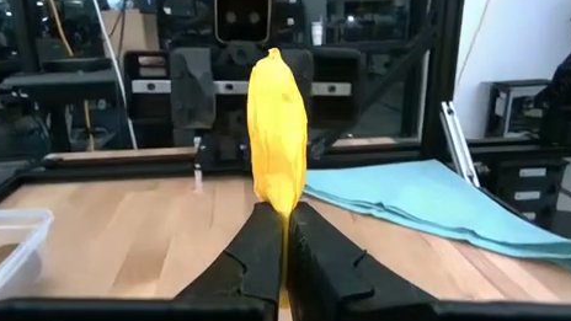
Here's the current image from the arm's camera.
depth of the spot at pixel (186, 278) 40.9 cm
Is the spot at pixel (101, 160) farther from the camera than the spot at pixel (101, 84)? no
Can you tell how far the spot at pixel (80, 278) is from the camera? 40.4 cm
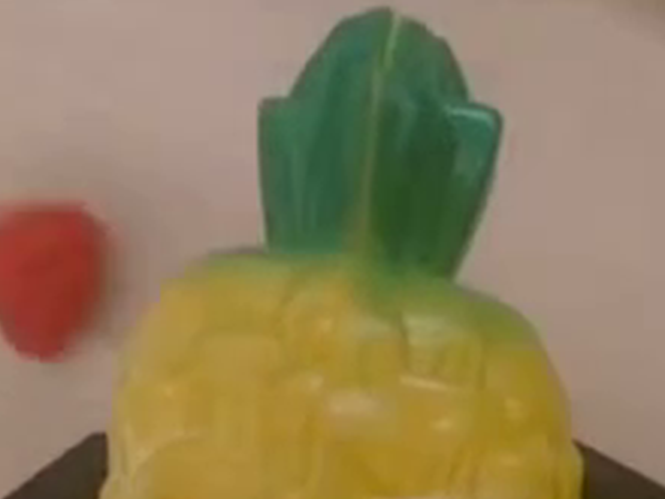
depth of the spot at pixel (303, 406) 8.2 cm
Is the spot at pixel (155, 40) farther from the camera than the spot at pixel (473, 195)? yes
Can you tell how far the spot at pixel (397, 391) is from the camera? 8.3 cm
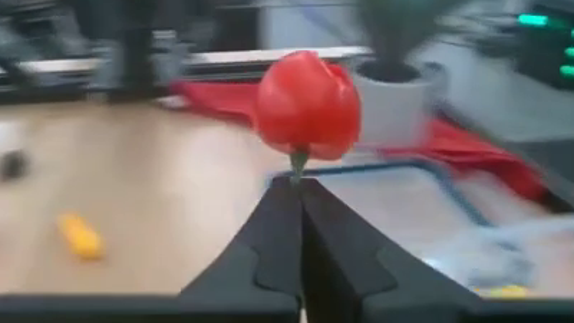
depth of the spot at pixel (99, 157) 48.2 cm
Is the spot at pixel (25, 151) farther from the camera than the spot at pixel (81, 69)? no
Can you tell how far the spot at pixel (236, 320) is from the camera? 3.5 cm
